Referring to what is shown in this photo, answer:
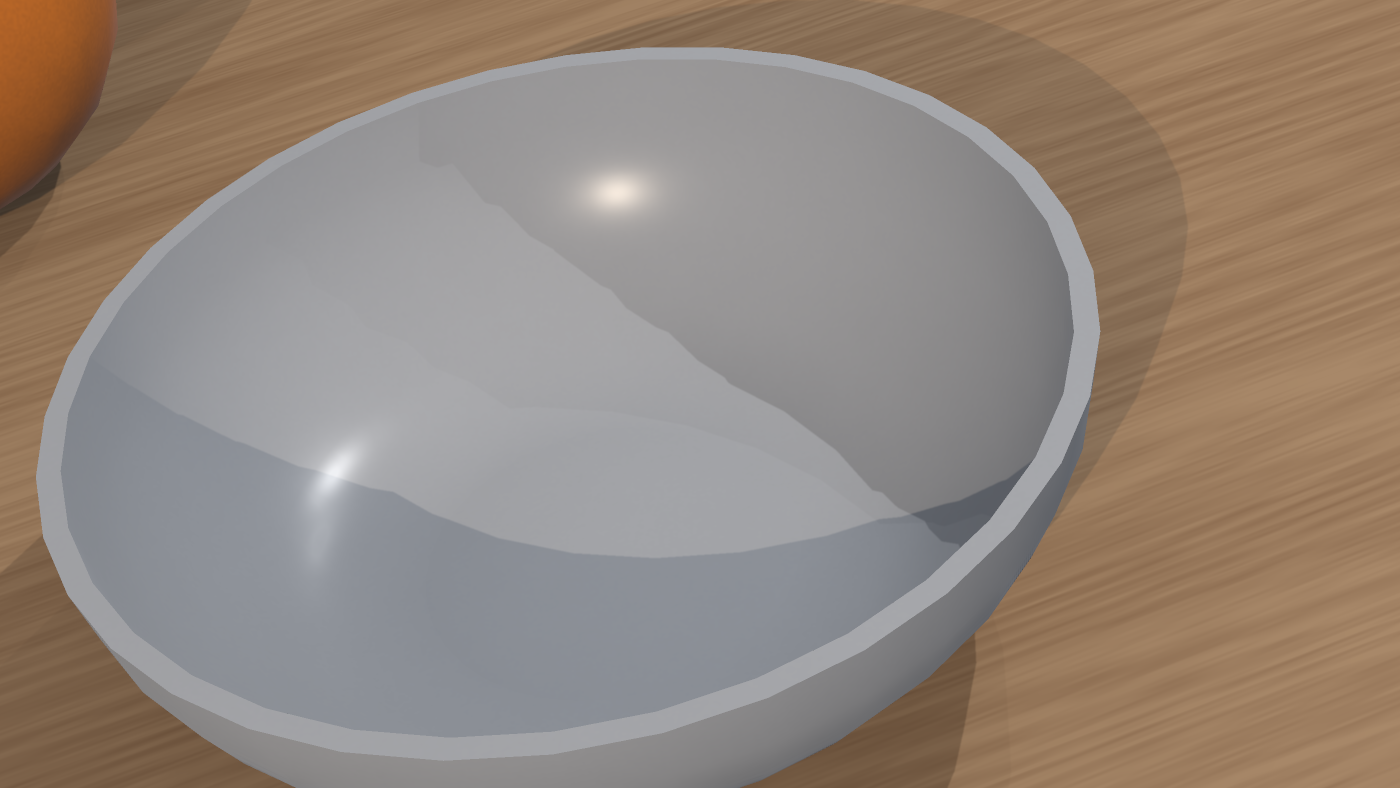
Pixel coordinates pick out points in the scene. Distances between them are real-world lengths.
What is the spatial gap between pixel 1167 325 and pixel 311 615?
4.93 inches

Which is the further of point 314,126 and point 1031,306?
point 314,126

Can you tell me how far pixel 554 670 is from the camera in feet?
0.961

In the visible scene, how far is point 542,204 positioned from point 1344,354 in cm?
11.4

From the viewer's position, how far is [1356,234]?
0.339 meters

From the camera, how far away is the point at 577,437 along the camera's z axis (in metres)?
0.325

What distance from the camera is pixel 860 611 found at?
0.292 metres

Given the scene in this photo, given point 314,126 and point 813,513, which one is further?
point 314,126

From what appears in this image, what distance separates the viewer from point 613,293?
336 millimetres

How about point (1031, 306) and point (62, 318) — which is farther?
point (62, 318)

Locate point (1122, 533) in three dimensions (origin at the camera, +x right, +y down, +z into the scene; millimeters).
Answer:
(54, 18, 301)

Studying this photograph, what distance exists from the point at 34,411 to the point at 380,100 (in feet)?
0.284

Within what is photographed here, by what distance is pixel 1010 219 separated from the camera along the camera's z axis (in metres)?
0.299

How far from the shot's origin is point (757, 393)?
1.070 ft

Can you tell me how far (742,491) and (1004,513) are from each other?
0.067m

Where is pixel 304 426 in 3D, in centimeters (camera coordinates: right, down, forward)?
(-5.4, 0.4, 32.2)

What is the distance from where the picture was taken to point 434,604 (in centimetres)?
30.5

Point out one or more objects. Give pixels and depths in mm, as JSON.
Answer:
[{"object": "bowl", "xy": [576, 425], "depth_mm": 327}]
